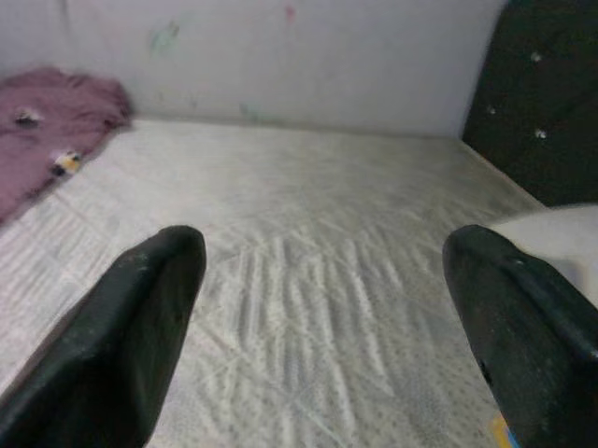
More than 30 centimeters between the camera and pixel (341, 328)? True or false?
true
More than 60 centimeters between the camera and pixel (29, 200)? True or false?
true
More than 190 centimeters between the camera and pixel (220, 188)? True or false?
false
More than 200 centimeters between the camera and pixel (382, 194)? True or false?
false
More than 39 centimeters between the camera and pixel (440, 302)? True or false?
true
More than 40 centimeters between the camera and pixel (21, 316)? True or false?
true
